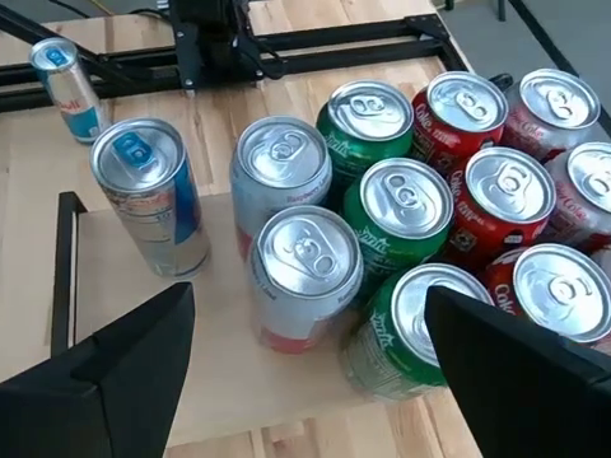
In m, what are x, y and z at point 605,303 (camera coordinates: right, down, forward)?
(0.155, 0.039, 0.221)

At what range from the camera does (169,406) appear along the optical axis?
0.085 metres

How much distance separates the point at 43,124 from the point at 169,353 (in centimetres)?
61.4

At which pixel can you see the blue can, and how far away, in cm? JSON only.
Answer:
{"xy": [149, 191], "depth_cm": 22.6}

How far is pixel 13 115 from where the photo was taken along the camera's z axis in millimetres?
564

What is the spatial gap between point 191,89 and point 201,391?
1.503ft

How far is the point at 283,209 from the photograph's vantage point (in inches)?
9.78

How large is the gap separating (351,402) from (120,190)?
21.5 cm

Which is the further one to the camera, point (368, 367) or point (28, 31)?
point (28, 31)

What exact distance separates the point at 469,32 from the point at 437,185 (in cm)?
215.9

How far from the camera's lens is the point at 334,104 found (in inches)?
10.42

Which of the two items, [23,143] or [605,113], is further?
[605,113]

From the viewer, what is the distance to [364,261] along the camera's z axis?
9.84 inches

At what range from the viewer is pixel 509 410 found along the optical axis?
0.076 metres

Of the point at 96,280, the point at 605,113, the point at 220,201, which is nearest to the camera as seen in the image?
the point at 96,280

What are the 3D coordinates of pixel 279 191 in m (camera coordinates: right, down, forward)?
(-0.016, -0.022, 0.240)

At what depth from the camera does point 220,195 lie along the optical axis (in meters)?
0.369

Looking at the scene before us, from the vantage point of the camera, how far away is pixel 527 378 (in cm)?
7.2
